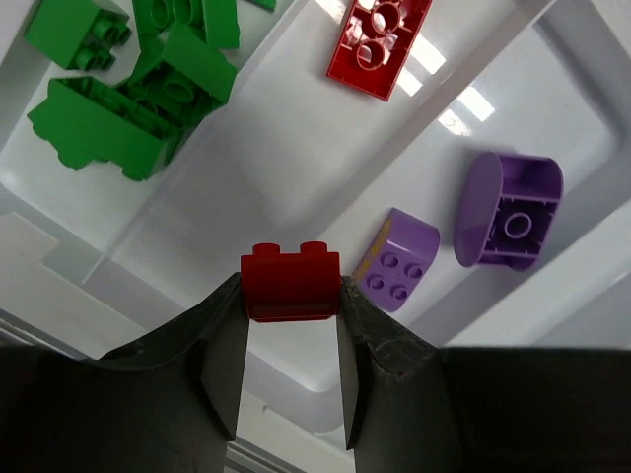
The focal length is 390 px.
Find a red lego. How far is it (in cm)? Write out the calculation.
Position in the image: (290, 286)
Endpoints: (241, 283), (341, 279)
Apparent span = √((341 − 241)² + (283 − 279)²) = 100 px
Physical span ≈ 3.2 cm
Depth = focal length × physical span / apparent span = 390 × 3.2 / 100 = 12.5 cm
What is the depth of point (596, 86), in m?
0.20
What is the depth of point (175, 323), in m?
0.10
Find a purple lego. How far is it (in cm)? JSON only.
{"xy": [514, 191], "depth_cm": 18.6}
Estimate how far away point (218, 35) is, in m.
0.17
